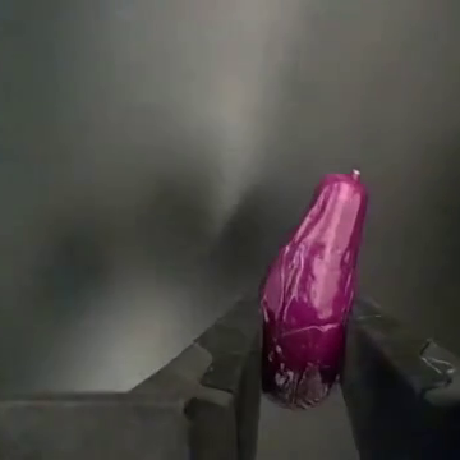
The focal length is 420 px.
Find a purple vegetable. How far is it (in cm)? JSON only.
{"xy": [307, 293], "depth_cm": 8.5}
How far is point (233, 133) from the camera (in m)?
0.151
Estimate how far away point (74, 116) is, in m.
0.139
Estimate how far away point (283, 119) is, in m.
0.154
